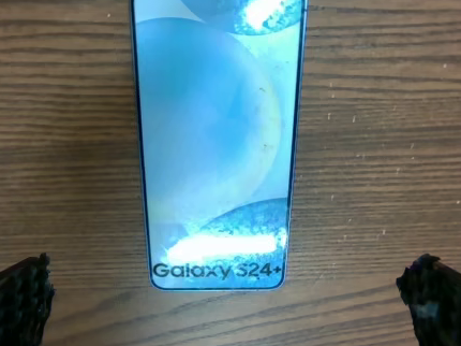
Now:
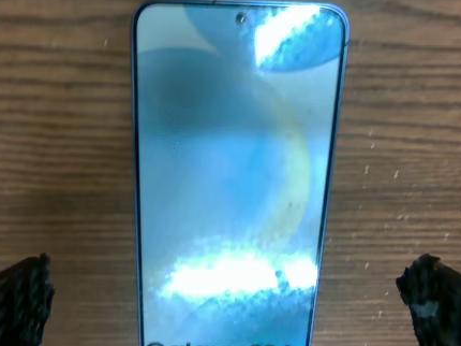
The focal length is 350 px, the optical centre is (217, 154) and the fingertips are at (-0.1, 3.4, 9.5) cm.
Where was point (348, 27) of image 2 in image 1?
out of view
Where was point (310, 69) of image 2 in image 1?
[277, 32]
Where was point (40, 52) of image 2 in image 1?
[55, 25]
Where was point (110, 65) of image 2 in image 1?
[114, 34]
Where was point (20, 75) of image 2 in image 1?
[41, 46]
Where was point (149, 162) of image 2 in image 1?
[149, 115]
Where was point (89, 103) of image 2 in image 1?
[98, 67]
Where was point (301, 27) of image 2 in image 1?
out of view
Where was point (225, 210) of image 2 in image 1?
[212, 153]
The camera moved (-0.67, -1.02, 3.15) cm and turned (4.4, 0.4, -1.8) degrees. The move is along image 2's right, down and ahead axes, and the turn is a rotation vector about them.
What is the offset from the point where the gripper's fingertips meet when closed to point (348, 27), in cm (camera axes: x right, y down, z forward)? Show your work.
In image 1: out of view, so can't triangulate
Depth by eye ≈ 12.7 cm
Right of the camera = (x - centre x) * depth / focal length = (348 - 217) * 12.7 / 350 = 4.8 cm
Down from the camera = (y - centre y) * depth / focal length = (27 - 154) * 12.7 / 350 = -4.6 cm
From the fingertips = (right, down, depth) - fingertips = (4.8, -4.6, 12.7) - (-0.1, 3.4, 9.5) = (4.9, -8.0, 3.2) cm
Between the fingers? no
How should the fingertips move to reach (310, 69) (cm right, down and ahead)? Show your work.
In image 1: (277, 32)
Lens distortion: small
Without the rotation = (277, 32) rotated by (-4.4, -0.4, 1.8) degrees = (276, 63)
Shift in x = 276 - 310 = -34 px
Pixels from centre = 276 - 217 = 59 px
Depth = (focal length * move right - pixels from centre * move ahead) / shift = (350 * (-0.67) - 59 * 3.15) / (-34) = (-234.5 - 185.85) / (-34) = -420.35 / (-34) = 12.4 cm
Right of the camera = (x - centre x) * depth / focal length = (310 - 217) * 12.4 / 350 = 3.3 cm
Down from the camera = (y - centre y) * depth / focal length = (69 - 154) * 12.4 / 350 = -3.0 cm
From the fingertips = (right, down, depth) - fingertips = (3.3, -3.0, 12.4) - (-0.1, 3.4, 9.5) = (3.4, -6.4, 2.9) cm
Between the fingers? no
